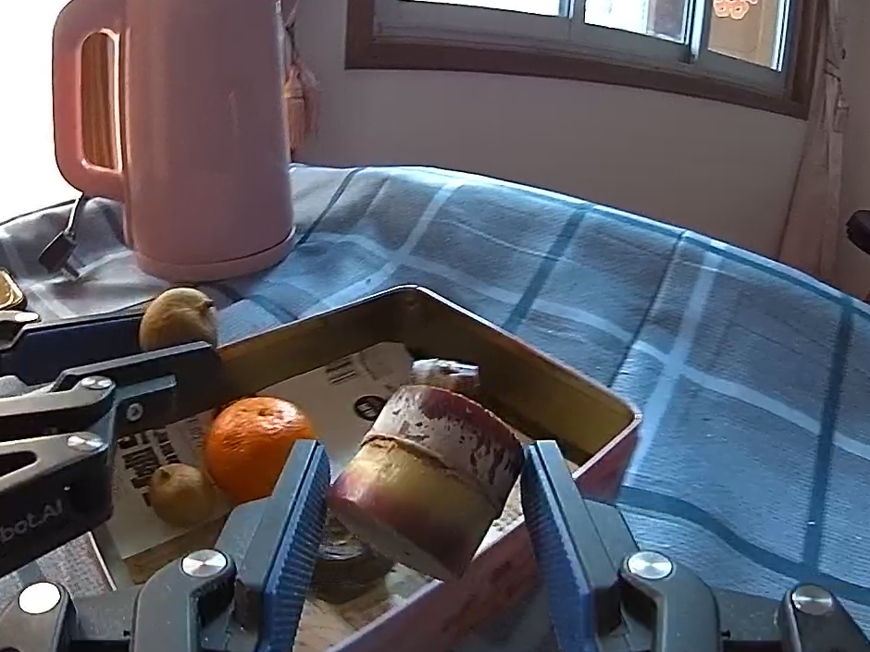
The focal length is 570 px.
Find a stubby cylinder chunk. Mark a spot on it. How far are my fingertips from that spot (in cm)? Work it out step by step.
Where the fingertips would meet: at (425, 464), depth ≈ 12.9 cm
Stubby cylinder chunk: at (432, 473), depth ≈ 10.4 cm
Ahead = object depth - fingertip depth = 10.4 - 12.9 = -2.5 cm
Right of the fingertips ≈ 0.1 cm
Down from the fingertips ≈ -0.5 cm
Distance = √(ahead² + right² + down²) = √((-2.5)² + 0.1² + (-0.5)²) = 2.6 cm
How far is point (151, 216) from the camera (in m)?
0.39
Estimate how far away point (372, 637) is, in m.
0.13
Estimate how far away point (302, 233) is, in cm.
47.7
